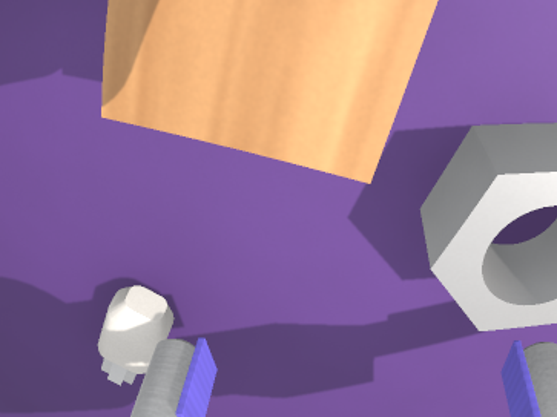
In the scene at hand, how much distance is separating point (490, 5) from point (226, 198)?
0.068 m

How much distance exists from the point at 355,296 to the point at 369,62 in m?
0.078

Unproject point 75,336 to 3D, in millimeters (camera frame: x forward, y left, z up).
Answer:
(144, 74, -44)

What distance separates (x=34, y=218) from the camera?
0.115 metres

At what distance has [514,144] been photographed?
0.235ft

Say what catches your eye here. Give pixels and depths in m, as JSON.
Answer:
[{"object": "plug", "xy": [132, 331], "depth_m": 0.113}, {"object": "nut", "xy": [514, 186], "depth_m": 0.065}, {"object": "cube", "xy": [270, 48], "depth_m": 0.046}]

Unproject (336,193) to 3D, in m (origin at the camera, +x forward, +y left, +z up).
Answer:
(0.095, -0.013, 0.003)

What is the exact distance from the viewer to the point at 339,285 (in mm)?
110

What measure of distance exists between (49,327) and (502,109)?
15.7 centimetres

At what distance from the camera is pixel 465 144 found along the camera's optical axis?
0.081 m

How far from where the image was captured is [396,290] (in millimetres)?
108

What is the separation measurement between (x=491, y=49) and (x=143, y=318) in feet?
0.338

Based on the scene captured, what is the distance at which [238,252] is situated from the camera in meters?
0.109

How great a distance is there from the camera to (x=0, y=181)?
110 mm

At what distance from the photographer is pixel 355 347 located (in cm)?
12.3
